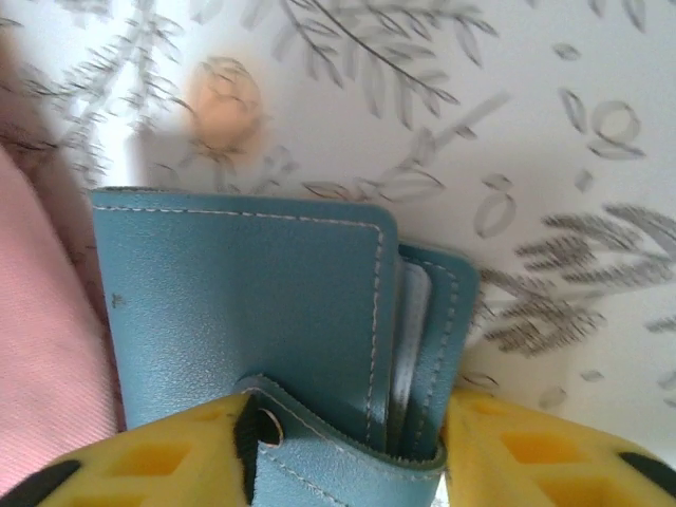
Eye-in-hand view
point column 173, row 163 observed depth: 96 mm
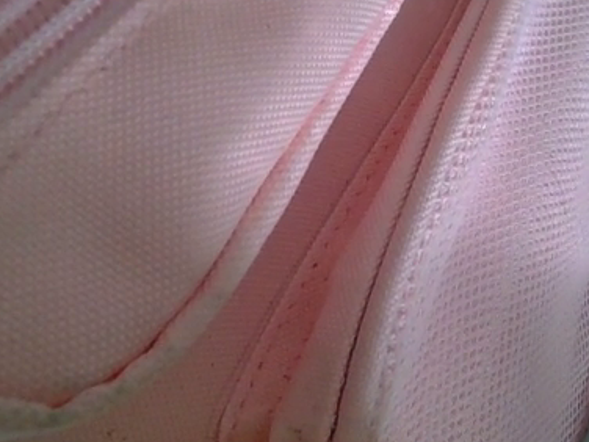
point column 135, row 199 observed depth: 81 mm
